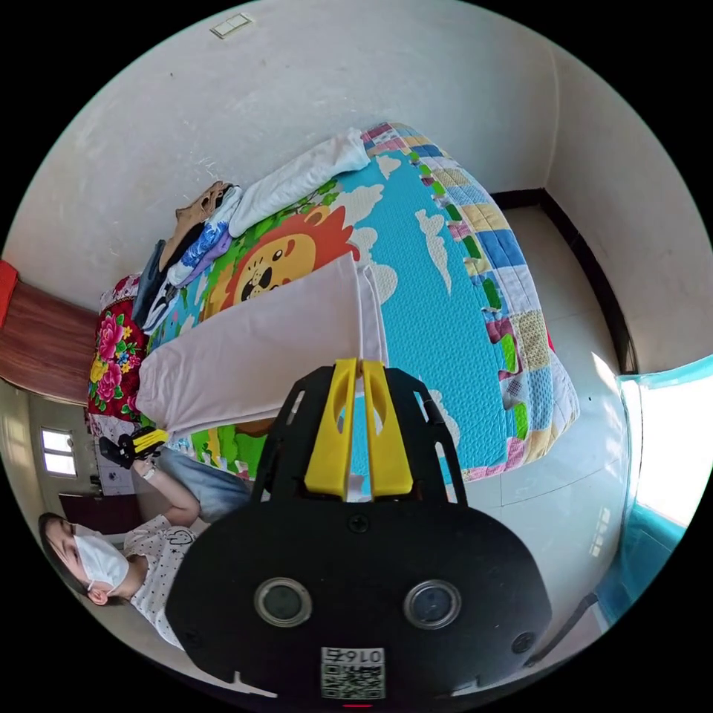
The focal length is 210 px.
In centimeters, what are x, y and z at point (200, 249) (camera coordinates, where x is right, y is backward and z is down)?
(-64.1, -62.0, -45.7)

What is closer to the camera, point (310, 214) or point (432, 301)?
point (432, 301)

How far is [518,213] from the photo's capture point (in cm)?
101.1

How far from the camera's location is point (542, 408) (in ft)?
0.802

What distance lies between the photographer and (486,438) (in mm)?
263

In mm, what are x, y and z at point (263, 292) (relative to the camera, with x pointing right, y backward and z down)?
(-264, -517, -195)

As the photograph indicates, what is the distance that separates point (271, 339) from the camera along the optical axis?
0.441 meters

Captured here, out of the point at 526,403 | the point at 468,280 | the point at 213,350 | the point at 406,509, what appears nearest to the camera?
the point at 406,509

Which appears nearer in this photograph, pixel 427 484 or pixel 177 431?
pixel 427 484

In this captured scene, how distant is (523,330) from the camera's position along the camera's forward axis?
278 mm

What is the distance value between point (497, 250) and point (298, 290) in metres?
0.422

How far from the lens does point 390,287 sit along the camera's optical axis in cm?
36.4

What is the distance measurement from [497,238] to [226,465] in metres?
0.853

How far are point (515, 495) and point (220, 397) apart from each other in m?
1.426

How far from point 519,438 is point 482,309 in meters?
0.207

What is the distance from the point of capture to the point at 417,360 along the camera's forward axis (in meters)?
0.322

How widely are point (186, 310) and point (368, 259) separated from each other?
93.0cm

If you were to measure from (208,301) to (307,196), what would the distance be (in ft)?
1.765

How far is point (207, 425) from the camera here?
0.507 meters

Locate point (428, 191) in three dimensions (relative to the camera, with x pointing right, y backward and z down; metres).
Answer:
(0.158, -0.372, -0.398)

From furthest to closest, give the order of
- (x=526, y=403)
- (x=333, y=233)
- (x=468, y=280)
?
(x=333, y=233) → (x=468, y=280) → (x=526, y=403)

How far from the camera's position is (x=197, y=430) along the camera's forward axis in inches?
21.22
